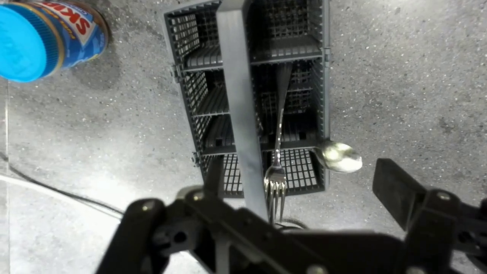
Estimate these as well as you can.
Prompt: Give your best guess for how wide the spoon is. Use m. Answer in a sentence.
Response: It's about 0.030 m across.

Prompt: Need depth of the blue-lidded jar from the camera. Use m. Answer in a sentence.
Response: It's about 0.317 m away.

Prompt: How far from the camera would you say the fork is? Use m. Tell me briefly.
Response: Around 0.293 m.

